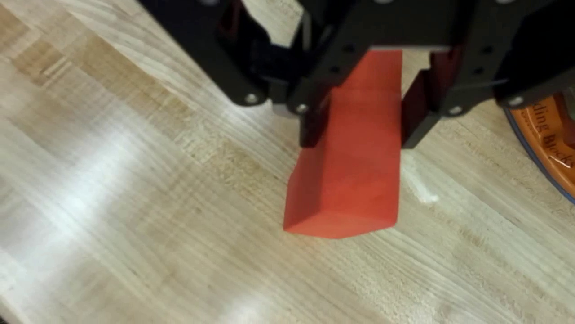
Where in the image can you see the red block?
(364, 184)

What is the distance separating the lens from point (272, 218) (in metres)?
0.23

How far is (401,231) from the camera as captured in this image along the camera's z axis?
23.8cm

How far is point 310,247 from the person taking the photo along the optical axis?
0.740 ft
